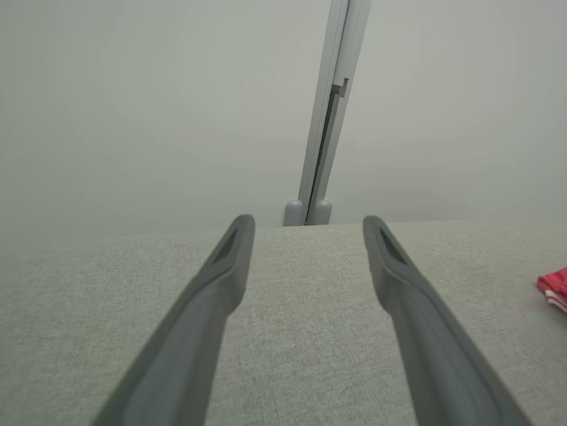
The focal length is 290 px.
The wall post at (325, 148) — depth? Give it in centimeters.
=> Depth: 59.7 cm.
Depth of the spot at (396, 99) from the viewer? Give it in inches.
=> 21.9 in or so.
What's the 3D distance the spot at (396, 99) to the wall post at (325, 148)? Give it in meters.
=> Around 0.177 m.
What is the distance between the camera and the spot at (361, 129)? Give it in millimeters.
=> Depth: 581 mm.
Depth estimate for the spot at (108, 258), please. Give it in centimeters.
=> Maybe 27.5 cm.
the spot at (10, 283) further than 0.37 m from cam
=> No
